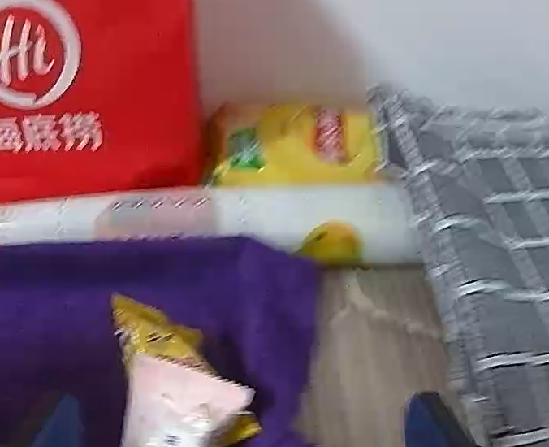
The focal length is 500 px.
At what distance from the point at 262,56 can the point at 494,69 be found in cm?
22.4

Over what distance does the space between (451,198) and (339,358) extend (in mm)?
119

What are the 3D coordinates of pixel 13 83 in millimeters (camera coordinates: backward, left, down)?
(-299, 175, -99)

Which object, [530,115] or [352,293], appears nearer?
[352,293]

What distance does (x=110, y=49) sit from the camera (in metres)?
0.29

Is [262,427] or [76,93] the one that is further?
[76,93]

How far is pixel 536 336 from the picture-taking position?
0.843 feet

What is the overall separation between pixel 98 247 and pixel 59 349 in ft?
0.23

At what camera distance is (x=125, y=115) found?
0.32 metres

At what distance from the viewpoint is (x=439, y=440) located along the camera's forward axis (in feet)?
0.29

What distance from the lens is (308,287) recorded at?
307 mm

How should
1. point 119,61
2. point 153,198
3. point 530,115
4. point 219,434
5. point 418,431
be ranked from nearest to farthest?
point 418,431, point 219,434, point 119,61, point 153,198, point 530,115

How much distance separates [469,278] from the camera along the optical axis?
26.1 centimetres

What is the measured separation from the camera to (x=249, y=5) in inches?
15.38

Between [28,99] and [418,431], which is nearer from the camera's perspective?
[418,431]

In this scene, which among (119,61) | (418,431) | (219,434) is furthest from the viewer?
(119,61)

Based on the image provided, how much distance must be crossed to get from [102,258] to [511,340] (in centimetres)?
25.3

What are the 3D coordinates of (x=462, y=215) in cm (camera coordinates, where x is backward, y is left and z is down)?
(-28.5, -11.3, -0.6)

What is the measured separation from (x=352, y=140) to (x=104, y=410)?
0.947 ft

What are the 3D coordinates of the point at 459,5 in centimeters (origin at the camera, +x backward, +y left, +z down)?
(-39.6, -16.6, -19.7)

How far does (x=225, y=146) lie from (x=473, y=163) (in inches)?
7.53

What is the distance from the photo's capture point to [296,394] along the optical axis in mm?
235

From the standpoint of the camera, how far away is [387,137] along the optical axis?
1.333 feet
